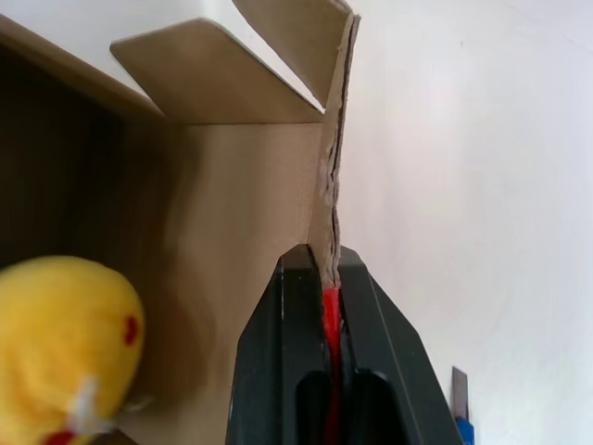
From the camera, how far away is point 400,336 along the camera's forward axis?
0.205ft

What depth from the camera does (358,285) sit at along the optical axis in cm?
6.9

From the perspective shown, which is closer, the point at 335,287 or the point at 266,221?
the point at 335,287

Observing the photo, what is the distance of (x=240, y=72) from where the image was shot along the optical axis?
13.8 cm

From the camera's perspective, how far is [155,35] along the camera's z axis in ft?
0.432

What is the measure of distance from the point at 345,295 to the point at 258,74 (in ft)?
0.328

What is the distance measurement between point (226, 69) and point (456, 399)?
19.8cm

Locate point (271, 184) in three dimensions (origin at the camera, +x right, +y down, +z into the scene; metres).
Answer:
(-0.009, -0.017, 0.161)

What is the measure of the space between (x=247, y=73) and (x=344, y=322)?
0.353 feet

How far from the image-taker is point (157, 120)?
0.185m

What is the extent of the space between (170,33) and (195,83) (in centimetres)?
2.6

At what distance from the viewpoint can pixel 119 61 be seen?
149 millimetres

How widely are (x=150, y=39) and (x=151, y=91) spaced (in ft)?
0.103

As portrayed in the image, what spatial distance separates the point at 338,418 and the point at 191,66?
132mm

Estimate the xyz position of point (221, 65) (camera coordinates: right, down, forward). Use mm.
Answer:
(-26, -59, 137)

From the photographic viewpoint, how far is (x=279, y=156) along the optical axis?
162 mm

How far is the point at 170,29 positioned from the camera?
12.6cm

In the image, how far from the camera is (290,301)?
0.215 ft

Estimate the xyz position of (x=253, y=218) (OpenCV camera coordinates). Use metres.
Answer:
(-0.017, -0.002, 0.160)

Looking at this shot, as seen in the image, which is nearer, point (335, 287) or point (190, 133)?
point (335, 287)
